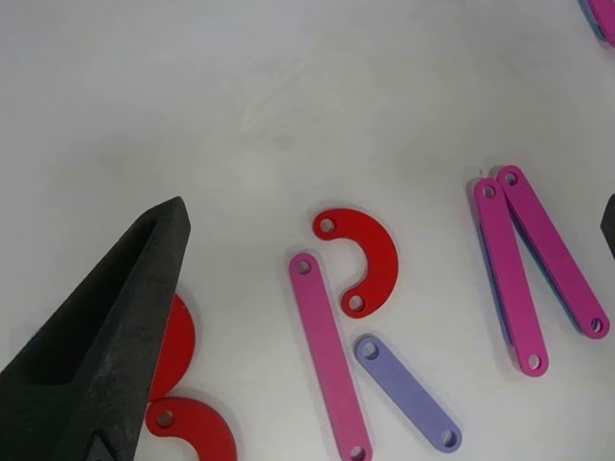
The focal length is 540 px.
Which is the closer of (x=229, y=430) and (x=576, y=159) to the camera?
(x=229, y=430)

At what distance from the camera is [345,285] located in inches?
12.90

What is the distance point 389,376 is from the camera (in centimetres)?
31.6

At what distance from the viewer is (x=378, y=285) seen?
325mm

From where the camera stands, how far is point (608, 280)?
0.353m

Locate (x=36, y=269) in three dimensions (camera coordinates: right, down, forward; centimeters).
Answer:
(-14.7, 2.2, 30.7)

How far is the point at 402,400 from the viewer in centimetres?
31.4

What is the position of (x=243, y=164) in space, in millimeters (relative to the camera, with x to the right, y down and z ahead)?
(-38, -40, 334)

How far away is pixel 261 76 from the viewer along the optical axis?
13.66 inches

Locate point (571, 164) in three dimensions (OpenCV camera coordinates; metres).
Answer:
(0.189, -0.047, 0.366)

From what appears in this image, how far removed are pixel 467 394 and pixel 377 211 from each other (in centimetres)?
12.8

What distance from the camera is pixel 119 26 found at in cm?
34.1

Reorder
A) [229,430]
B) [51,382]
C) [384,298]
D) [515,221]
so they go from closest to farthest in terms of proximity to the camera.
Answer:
[51,382] < [229,430] < [384,298] < [515,221]

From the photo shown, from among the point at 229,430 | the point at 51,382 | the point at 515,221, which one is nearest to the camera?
the point at 51,382

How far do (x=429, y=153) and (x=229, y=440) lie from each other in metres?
0.215

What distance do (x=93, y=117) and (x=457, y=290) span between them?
0.246m

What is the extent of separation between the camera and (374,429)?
0.314 metres

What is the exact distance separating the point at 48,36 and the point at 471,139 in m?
0.273

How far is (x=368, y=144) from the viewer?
0.348m

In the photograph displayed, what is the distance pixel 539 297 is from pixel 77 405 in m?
0.327

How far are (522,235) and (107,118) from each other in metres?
0.271

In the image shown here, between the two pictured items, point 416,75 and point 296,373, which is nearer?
point 296,373

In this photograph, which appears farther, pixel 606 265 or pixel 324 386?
pixel 606 265
